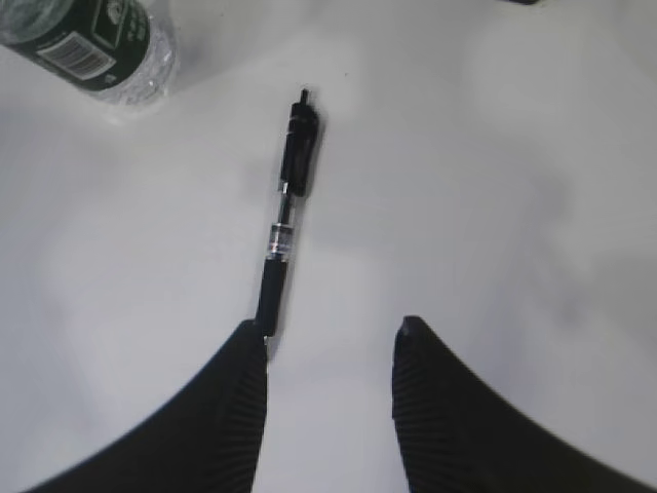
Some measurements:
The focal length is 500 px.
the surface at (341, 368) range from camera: 25 centimeters
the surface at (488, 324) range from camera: 24 centimeters
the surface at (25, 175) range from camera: 32 centimeters
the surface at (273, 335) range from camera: 26 centimeters
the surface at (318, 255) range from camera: 26 centimeters
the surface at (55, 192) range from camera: 31 centimeters
